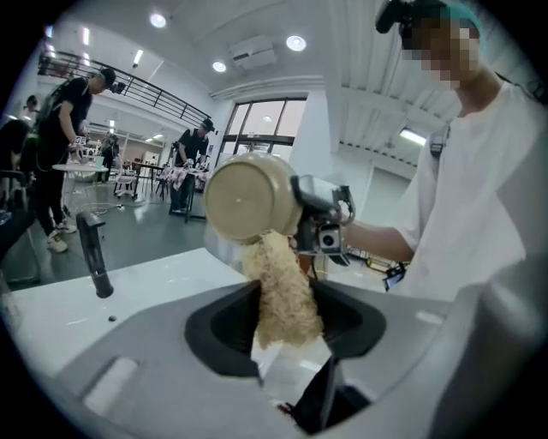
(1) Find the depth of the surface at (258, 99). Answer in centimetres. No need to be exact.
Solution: 442 centimetres from the camera.
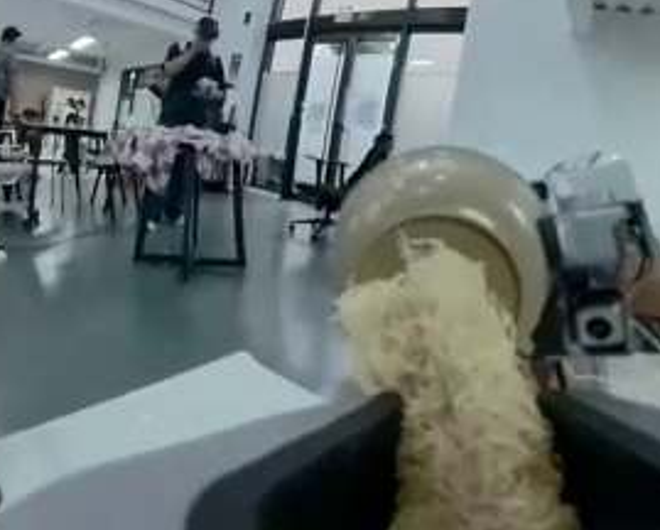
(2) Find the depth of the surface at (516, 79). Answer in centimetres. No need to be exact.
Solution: 305 centimetres from the camera.
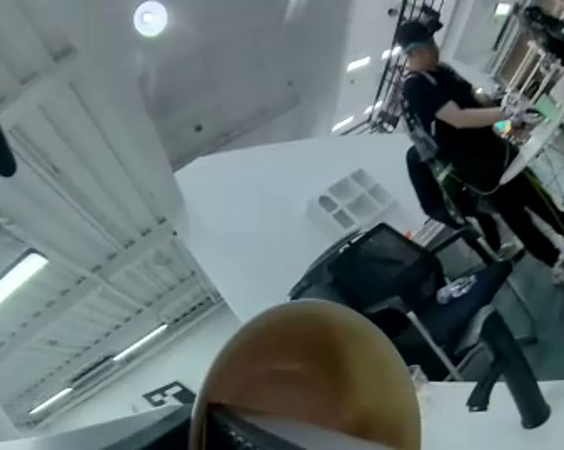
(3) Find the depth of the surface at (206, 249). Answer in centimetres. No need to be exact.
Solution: 218 centimetres from the camera.
